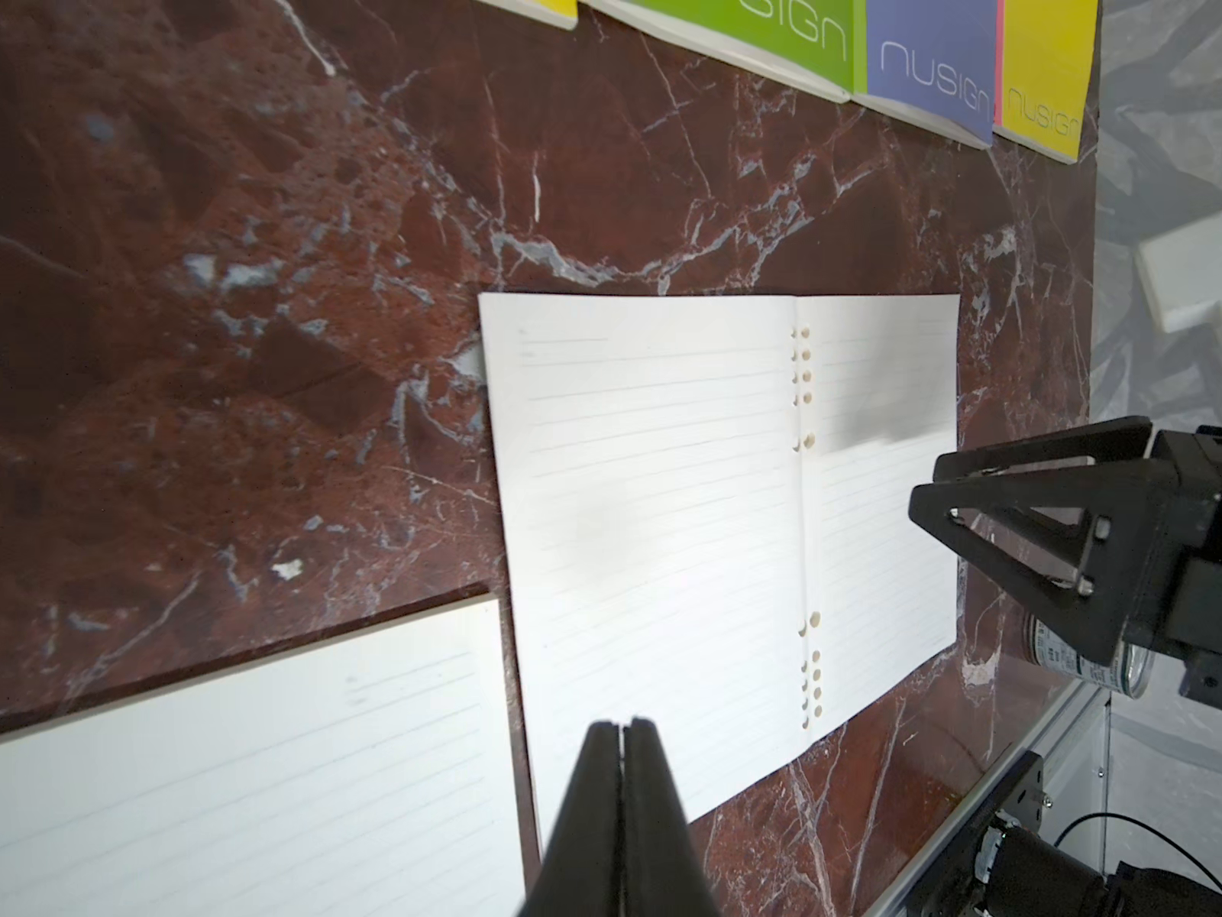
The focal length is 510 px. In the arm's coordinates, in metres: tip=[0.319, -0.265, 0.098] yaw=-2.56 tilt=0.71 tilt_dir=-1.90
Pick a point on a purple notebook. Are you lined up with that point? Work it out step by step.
Purple notebook: pixel (929, 40)
Going straight down, the gripper lands at: (478, 615)
Gap right in the image ≈ 0.238 m
Gap up in the image ≈ 0.244 m
Image right, in the arm's axes = (cos(yaw), sin(yaw)) = (cos(-2.56), sin(-2.56)) = (-0.836, -0.549)
Image up, in the arm's axes = (-sin(yaw), cos(yaw)) = (0.549, -0.836)
Move = gap right × image right + gap up × image up = 0.238 × (-0.836, -0.549) + 0.244 × (0.549, -0.836) = (-0.065, -0.335) m
New position = tip + move = (0.319, -0.265) + (-0.065, -0.335) = (0.254, -0.600) m
Distance to move = √((-0.065)² + (-0.335)²) = 0.341 m
Lined up (within 0.02 m)? 0.341 ≥ 0.02, so no
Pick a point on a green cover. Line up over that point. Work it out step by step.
Green cover: pixel (802, 30)
Going straight down, the gripper lands at: (478, 615)
Gap right in the image ≈ 0.136 m
Gap up in the image ≈ 0.210 m
Image right, in the arm's axes = (cos(yaw), sin(yaw)) = (cos(-2.56), sin(-2.56)) = (-0.836, -0.549)
Image up, in the arm's axes = (-sin(yaw), cos(yaw)) = (0.549, -0.836)
Move = gap right × image right + gap up × image up = 0.136 × (-0.836, -0.549) + 0.210 × (0.549, -0.836) = (0.002, -0.250) m
New position = tip + move = (0.319, -0.265) + (0.002, -0.250) = (0.321, -0.515) m
Distance to move = √(0.002² + (-0.250)²) = 0.250 m
Already lined up (within 0.02 m)? 0.250 ≥ 0.02, so no
